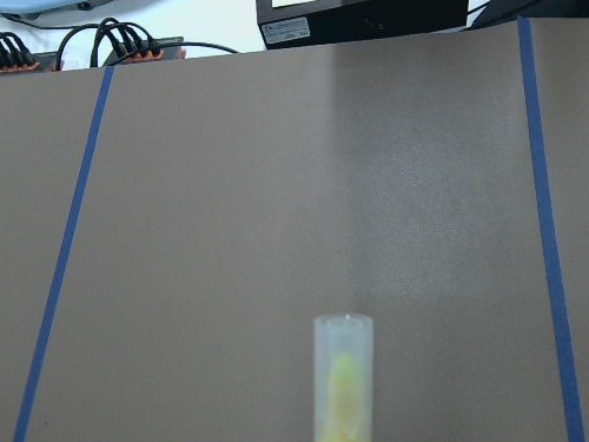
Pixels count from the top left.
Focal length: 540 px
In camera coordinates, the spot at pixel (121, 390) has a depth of 0.425 metres.
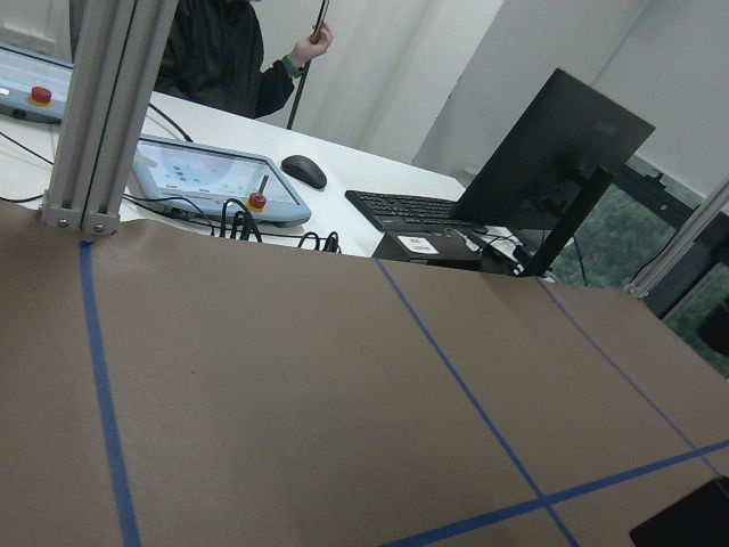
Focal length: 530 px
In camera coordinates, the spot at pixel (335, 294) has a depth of 0.603 metres.
